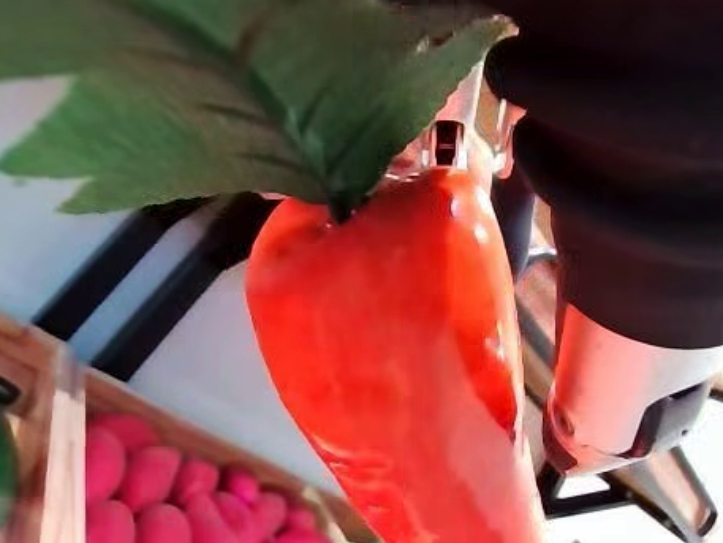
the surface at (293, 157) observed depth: 107 millimetres.
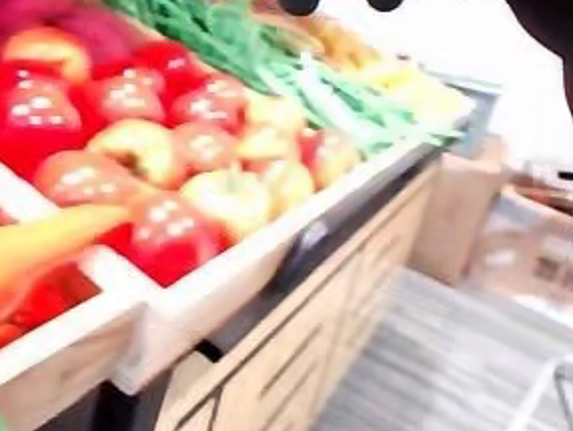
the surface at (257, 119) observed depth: 625 millimetres.
